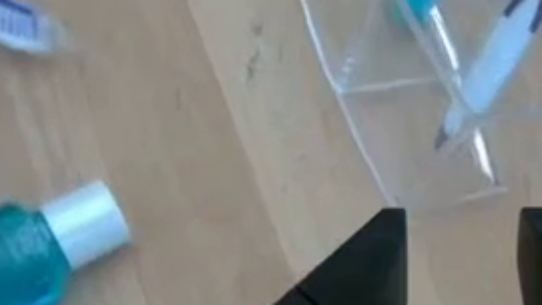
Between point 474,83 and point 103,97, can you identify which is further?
point 103,97

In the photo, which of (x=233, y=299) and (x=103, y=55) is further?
(x=103, y=55)

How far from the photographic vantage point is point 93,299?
22.1 cm

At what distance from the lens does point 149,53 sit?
26.4 cm

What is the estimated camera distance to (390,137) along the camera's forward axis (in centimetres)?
25.8

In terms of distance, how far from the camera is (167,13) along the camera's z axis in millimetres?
273

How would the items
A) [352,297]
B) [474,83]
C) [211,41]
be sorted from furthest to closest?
[211,41] → [474,83] → [352,297]

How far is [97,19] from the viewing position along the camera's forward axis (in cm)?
26.8

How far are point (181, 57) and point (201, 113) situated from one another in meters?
0.03

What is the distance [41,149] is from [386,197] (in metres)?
0.12

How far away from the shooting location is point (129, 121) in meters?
0.25

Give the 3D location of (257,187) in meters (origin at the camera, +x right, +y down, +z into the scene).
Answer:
(-0.004, 0.013, 0.243)

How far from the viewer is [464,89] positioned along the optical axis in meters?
0.22

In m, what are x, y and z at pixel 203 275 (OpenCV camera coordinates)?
(-0.021, 0.041, 0.227)

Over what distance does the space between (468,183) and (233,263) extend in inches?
3.83

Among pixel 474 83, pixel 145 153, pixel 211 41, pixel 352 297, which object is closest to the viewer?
pixel 352 297

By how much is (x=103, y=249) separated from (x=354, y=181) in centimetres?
9.1

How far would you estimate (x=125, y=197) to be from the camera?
0.776ft

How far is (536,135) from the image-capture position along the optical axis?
268 millimetres

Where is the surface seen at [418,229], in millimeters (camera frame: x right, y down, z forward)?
(56, 29, 242)

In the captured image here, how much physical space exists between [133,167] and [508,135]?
0.15 m

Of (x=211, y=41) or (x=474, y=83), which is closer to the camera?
(x=474, y=83)
